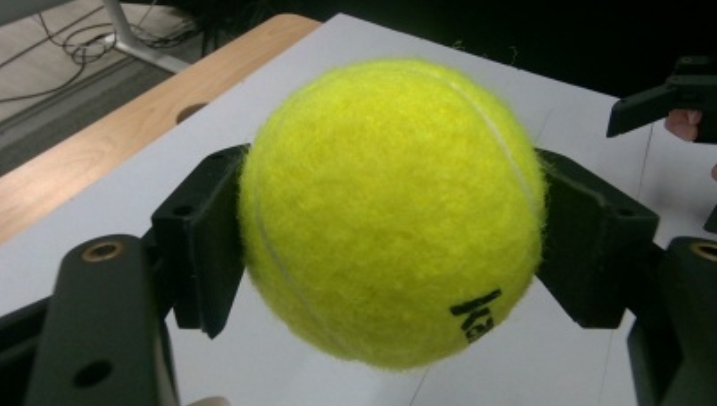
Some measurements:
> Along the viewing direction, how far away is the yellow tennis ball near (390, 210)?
61 millimetres
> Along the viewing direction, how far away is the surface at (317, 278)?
65 millimetres
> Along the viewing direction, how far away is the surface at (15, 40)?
1765 millimetres
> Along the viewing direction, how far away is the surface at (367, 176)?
61 millimetres
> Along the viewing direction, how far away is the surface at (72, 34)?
1809 millimetres
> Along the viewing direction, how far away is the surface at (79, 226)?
288 millimetres
